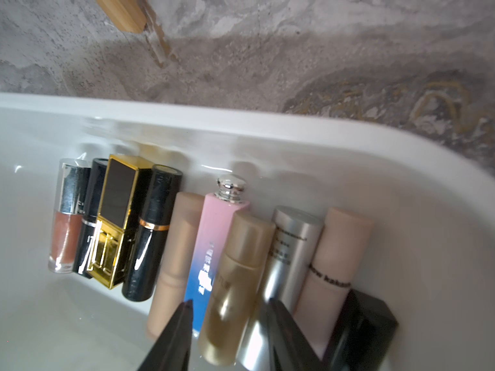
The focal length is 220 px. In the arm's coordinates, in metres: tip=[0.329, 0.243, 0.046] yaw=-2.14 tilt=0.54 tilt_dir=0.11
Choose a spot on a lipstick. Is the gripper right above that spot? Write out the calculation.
Lipstick: pixel (237, 268)
Spot straight below the gripper: (236, 311)
Gap right in the image ~ 0.000 m
Gap up in the image ~ 0.018 m
Image right, in the arm's axes = (cos(yaw), sin(yaw)) = (cos(-2.14), sin(-2.14)) = (-0.539, -0.842)
Image up, in the arm's axes = (-sin(yaw), cos(yaw)) = (0.842, -0.539)
Move = gap right * image right + gap up * image up = 0.000 * (-0.539, -0.842) + 0.018 * (0.842, -0.539) = (0.015, -0.010) m
Target = tip + move = (0.329, 0.243) + (0.015, -0.010) = (0.344, 0.233) m
Length of the move = sqrt(0.015**2 + (-0.010)**2) = 0.018 m
Lined up (within 0.02 m)? 0.018 < 0.02, so yes
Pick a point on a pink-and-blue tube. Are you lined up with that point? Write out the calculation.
Pink-and-blue tube: pixel (213, 241)
Spot straight below the gripper: (236, 311)
Gap right in the image ~ -0.015 m
Gap up in the image ~ 0.026 m
Image right, in the arm's axes = (cos(yaw), sin(yaw)) = (cos(-2.14), sin(-2.14)) = (-0.539, -0.842)
Image up, in the arm's axes = (-sin(yaw), cos(yaw)) = (0.842, -0.539)
Move = gap right * image right + gap up * image up = -0.015 * (-0.539, -0.842) + 0.026 * (0.842, -0.539) = (0.030, -0.001) m
Target = tip + move = (0.329, 0.243) + (0.030, -0.001) = (0.359, 0.242) m
Length of the move = sqrt(0.030**2 + (-0.001)**2) = 0.030 m
Lined up (within 0.02 m)? 0.030 >= 0.02, so no
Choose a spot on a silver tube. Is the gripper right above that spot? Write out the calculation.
Silver tube: pixel (290, 249)
Spot straight below the gripper: (236, 311)
Gap right in the image ~ 0.022 m
Gap up in the image ~ 0.027 m
Image right, in the arm's axes = (cos(yaw), sin(yaw)) = (cos(-2.14), sin(-2.14)) = (-0.539, -0.842)
Image up, in the arm's axes = (-sin(yaw), cos(yaw)) = (0.842, -0.539)
Move = gap right * image right + gap up * image up = 0.022 * (-0.539, -0.842) + 0.027 * (0.842, -0.539) = (0.011, -0.033) m
Target = tip + move = (0.329, 0.243) + (0.011, -0.033) = (0.340, 0.210) m
Length of the move = sqrt(0.011**2 + (-0.033)**2) = 0.035 m
Lined up (within 0.02 m)? 0.035 >= 0.02, so no
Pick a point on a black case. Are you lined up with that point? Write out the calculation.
Black case: pixel (360, 335)
Spot straight below the gripper: (236, 311)
Gap right in the image ~ 0.051 m
Gap up in the image ~ -0.005 m
Image right, in the arm's axes = (cos(yaw), sin(yaw)) = (cos(-2.14), sin(-2.14)) = (-0.539, -0.842)
Image up, in the arm's axes = (-sin(yaw), cos(yaw)) = (0.842, -0.539)
Move = gap right * image right + gap up * image up = 0.051 * (-0.539, -0.842) + (-0.005) * (0.842, -0.539) = (-0.032, -0.040) m
Target = tip + move = (0.329, 0.243) + (-0.032, -0.040) = (0.297, 0.203) m
Length of the move = sqrt((-0.032)**2 + (-0.040)**2) = 0.051 m
Lined up (within 0.02 m)? 0.051 >= 0.02, so no
